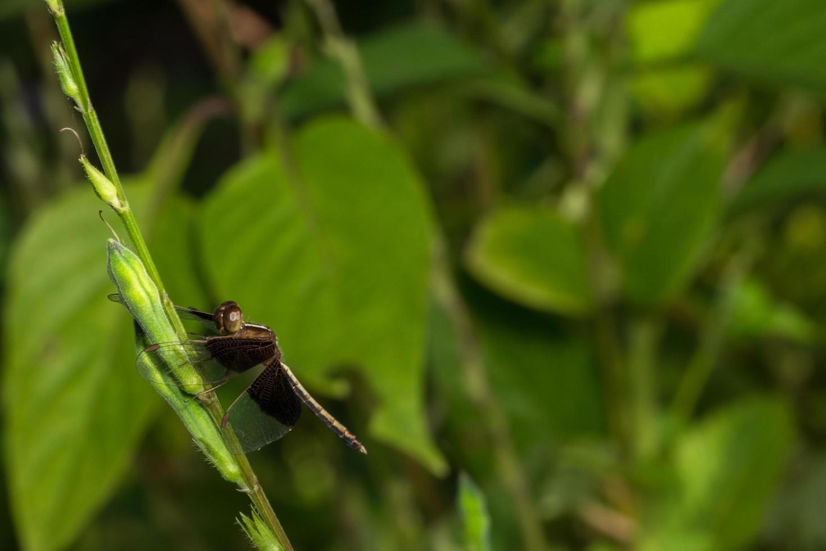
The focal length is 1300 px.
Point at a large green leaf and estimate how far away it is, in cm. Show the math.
Pixel: (333, 264)
Opposite edges: (271, 153), (434, 470)
Size in the image = sqrt((434 - 271)^2 + (470 - 153)^2) = 356 px
Actual size: about 5.3 cm
Depth = focal length * actual size / size in the image = 1300 * 5.3 / 356 = 19.4 cm
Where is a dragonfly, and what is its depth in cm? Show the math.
Pixel: (233, 360)
Opposite edges: (117, 293), (364, 452)
Size in the image = sqrt((364 - 117)^2 + (452 - 293)^2) = 294 px
Actual size: about 3.1 cm
Depth = focal length * actual size / size in the image = 1300 * 3.1 / 294 = 13.7 cm
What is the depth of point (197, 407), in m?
0.105
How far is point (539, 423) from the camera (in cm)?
24.1
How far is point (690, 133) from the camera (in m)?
0.216
